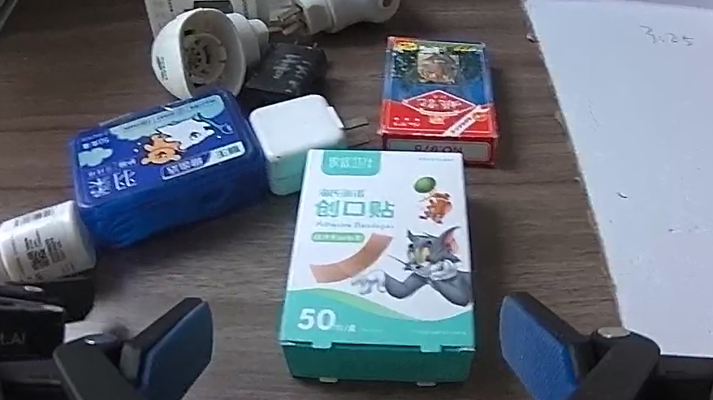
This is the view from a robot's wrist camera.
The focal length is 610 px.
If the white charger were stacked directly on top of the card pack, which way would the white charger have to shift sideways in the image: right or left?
Right.
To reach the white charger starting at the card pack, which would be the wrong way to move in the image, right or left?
Right.
